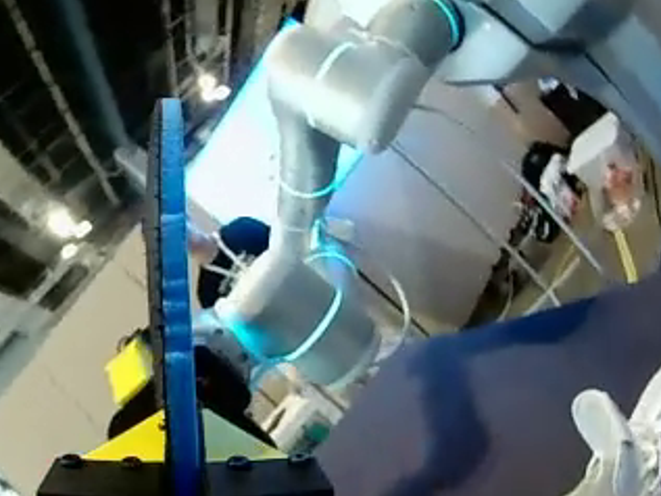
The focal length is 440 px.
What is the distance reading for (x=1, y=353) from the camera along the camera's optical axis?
5.596 meters

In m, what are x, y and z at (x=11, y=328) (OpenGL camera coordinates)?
(-5.085, -1.380, -5.716)

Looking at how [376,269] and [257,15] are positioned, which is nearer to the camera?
[376,269]

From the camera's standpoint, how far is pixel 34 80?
3751 mm

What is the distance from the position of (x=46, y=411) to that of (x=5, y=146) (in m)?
3.503

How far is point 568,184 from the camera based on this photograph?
7.609ft

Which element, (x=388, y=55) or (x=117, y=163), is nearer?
(x=388, y=55)

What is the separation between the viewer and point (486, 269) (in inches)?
105.39

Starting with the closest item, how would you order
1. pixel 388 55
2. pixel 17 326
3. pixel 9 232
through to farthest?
1. pixel 388 55
2. pixel 9 232
3. pixel 17 326

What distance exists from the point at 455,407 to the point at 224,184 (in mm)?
1719

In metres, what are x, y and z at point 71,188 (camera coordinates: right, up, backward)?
(-3.556, 0.853, -5.341)

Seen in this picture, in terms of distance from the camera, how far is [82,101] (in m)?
4.575

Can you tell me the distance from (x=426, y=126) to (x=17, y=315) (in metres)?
6.561

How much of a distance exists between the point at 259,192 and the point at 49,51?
3580 mm

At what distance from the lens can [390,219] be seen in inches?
101.08

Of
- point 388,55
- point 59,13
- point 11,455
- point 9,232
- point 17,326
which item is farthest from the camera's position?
point 17,326

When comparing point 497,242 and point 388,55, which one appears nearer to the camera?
point 388,55

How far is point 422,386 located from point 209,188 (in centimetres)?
162.3

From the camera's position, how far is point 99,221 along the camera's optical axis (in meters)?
6.084

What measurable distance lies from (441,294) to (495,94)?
1450mm

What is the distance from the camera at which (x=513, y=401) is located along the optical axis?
22.14 inches

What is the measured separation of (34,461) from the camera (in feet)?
6.529

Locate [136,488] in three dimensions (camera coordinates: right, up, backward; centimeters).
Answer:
(-3.4, -4.7, -7.0)
